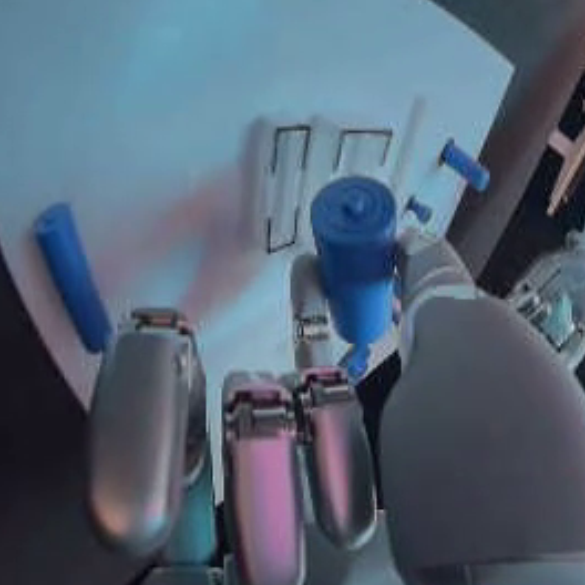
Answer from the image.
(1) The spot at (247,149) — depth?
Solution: 0.136 m
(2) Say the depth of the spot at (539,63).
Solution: 0.243 m
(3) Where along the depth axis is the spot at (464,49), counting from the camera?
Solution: 0.172 m
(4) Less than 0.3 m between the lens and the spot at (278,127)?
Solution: Yes
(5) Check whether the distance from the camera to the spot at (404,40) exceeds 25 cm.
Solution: No
